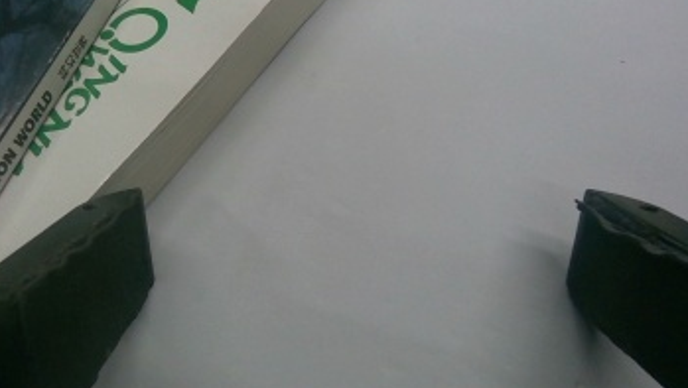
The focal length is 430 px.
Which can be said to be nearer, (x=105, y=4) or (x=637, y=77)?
(x=105, y=4)

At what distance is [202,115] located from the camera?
103mm

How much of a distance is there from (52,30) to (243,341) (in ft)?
0.267

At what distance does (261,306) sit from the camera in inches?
3.67

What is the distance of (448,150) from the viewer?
0.372 feet

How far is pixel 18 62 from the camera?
0.087m

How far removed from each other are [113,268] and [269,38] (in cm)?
7.5

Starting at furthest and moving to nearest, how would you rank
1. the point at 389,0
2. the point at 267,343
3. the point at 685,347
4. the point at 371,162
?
the point at 389,0 > the point at 371,162 > the point at 267,343 > the point at 685,347

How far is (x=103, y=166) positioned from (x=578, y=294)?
104 millimetres

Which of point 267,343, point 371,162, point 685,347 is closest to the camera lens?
point 685,347

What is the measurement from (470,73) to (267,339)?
0.091 meters

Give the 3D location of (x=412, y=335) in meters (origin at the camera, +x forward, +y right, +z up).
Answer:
(0.093, 0.015, -0.030)

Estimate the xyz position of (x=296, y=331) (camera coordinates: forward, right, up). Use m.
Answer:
(0.091, -0.010, -0.029)

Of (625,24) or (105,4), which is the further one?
(625,24)

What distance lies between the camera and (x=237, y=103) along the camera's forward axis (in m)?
0.116

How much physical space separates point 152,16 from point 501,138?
9.6 cm

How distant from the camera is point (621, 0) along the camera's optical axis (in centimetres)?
14.2

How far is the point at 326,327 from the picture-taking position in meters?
0.092

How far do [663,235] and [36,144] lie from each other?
0.392 feet

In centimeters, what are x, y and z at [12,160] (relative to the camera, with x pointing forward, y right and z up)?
(8.4, -6.8, 0.7)

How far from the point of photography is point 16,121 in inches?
3.28

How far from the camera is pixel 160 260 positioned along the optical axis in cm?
9.6

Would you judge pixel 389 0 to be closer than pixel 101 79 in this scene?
No
